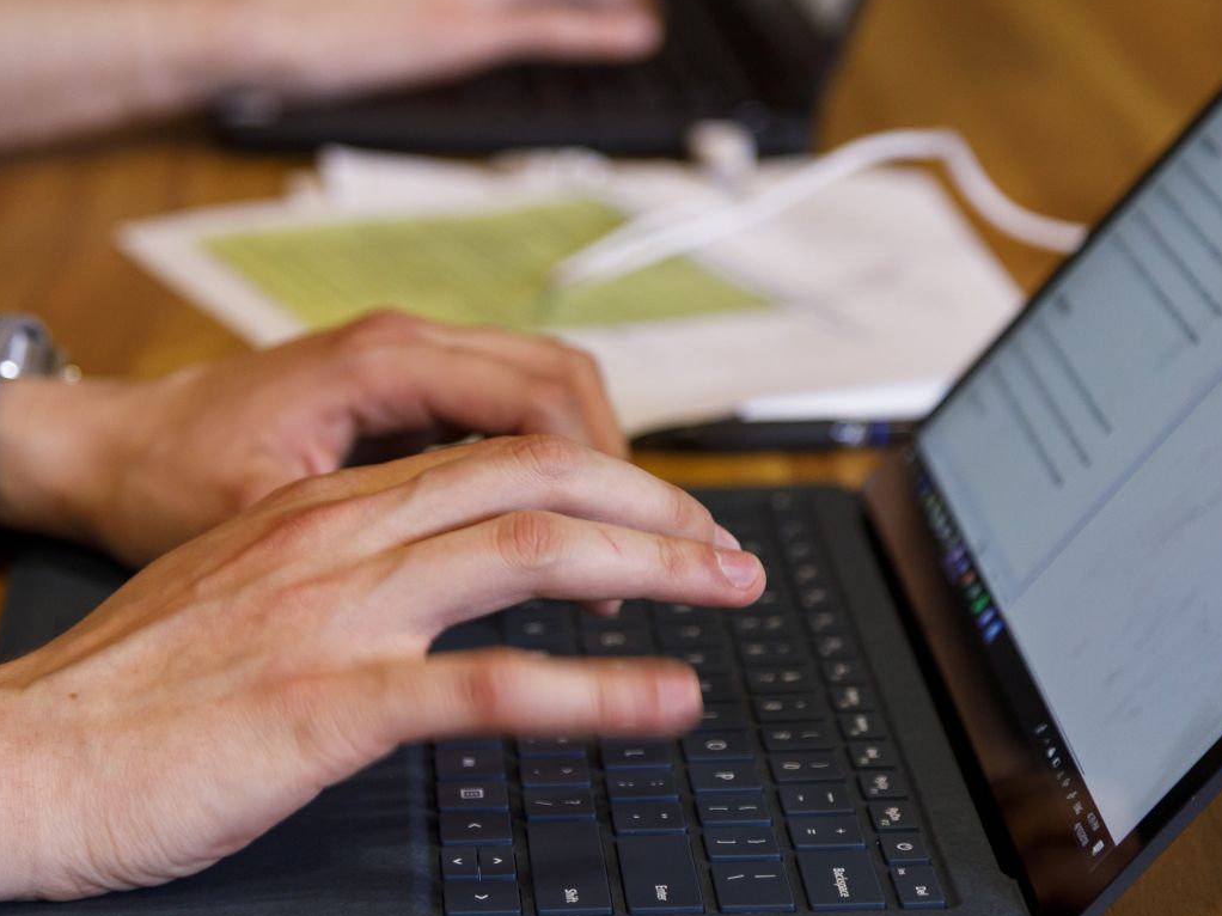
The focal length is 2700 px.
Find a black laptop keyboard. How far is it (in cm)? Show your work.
Pixel: (700, 789)
Opposite edges: (440, 831), (884, 716)
Size in the image = sqrt((884 - 440)^2 + (831 - 716)^2) = 459 px
Physical size: about 9.4 cm
Distance = focal length * physical size / size in the image = 2700 * 9.4 / 459 = 55.3 cm
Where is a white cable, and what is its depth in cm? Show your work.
Pixel: (807, 187)
Opposite edges: (550, 274), (1079, 225)
Size in the image = sqrt((1079 - 550)^2 + (274 - 225)^2) = 531 px
Physical size: about 16.7 cm
Distance = focal length * physical size / size in the image = 2700 * 16.7 / 531 = 84.9 cm
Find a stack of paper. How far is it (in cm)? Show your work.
Pixel: (652, 328)
Opposite edges: (124, 236), (1012, 312)
Size in the image = sqrt((1012 - 124)^2 + (312 - 236)^2) = 891 px
Physical size: about 26.6 cm
Distance = focal length * physical size / size in the image = 2700 * 26.6 / 891 = 80.6 cm
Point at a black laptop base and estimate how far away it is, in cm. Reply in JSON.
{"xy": [402, 795], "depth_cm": 55.2}
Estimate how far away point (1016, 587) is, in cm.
58.3
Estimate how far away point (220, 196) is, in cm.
87.0
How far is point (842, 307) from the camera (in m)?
0.793
